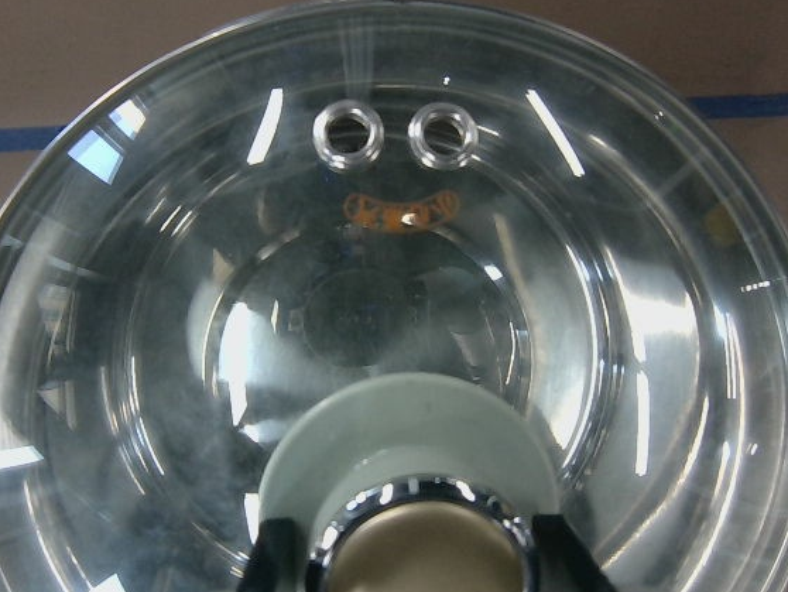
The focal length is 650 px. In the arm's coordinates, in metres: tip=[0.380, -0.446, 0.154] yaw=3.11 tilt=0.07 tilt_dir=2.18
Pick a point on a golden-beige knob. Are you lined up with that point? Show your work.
Golden-beige knob: pixel (420, 577)
Where the gripper would land: (412, 549)
Offset right in the image ≈ -0.002 m
Offset up in the image ≈ 0.015 m, ignoring height (the point only appears below the landing spot because of the viewpoint)
Image right, in the arm's axes = (cos(yaw), sin(yaw)) = (cos(3.11), sin(3.11)) = (-1.000, 0.032)
Image up, in the arm's axes = (-sin(yaw), cos(yaw)) = (-0.032, -1.000)
Move = offset right × image right + offset up × image up = -0.002 × (-1.000, 0.032) + 0.015 × (-0.032, -1.000) = (0.002, -0.015) m
Goal = tip + move = (0.380, -0.446) + (0.002, -0.015) = (0.382, -0.461) m
Distance to move = √(0.002² + (-0.015)²) = 0.015 m
Lined up (within 0.02 m)? 0.015 < 0.02, so yes
